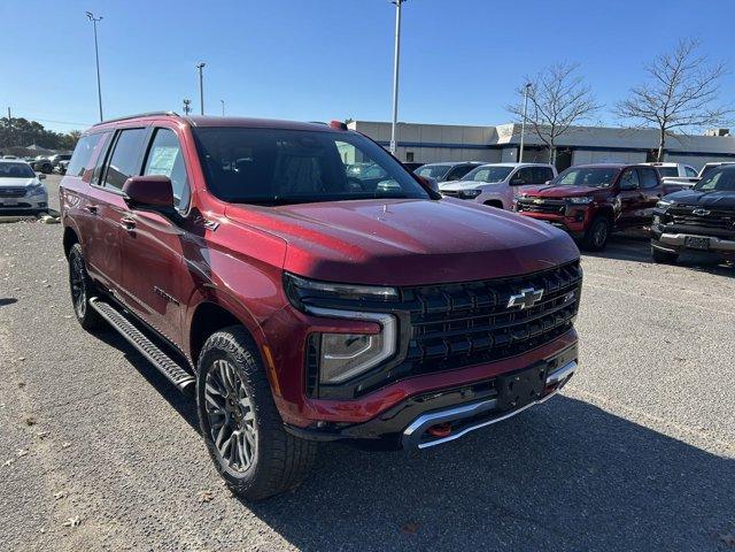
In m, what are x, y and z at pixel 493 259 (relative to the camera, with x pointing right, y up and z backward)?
(0.58, 0.08, -2.61)

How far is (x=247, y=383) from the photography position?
8.62ft

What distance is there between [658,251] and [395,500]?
31.0ft

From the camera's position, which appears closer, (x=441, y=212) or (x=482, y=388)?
(x=482, y=388)

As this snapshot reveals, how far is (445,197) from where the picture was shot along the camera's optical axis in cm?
424

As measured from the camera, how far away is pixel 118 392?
4.24 meters

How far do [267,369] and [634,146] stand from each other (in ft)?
176

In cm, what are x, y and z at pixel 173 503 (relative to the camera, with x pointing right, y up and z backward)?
(-100, -117, -292)

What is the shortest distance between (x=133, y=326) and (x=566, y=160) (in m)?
50.3

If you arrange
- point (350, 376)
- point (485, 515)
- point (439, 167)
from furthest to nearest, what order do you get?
point (439, 167), point (485, 515), point (350, 376)

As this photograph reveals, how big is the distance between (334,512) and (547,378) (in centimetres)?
127

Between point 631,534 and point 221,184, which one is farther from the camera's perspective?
point 221,184

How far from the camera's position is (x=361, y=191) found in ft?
12.5

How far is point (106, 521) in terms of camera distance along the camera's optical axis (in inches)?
109

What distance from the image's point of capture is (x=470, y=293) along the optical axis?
253 cm

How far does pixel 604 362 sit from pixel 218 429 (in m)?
3.48

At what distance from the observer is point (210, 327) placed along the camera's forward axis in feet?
10.6

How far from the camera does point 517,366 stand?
272cm

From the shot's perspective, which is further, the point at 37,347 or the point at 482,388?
the point at 37,347

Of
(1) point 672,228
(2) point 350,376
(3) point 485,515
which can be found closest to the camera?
(2) point 350,376

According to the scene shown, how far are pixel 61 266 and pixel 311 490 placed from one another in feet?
25.8

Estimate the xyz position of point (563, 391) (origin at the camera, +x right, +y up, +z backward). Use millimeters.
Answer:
(1508, -889, -4367)

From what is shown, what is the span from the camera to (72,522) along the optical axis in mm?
2756
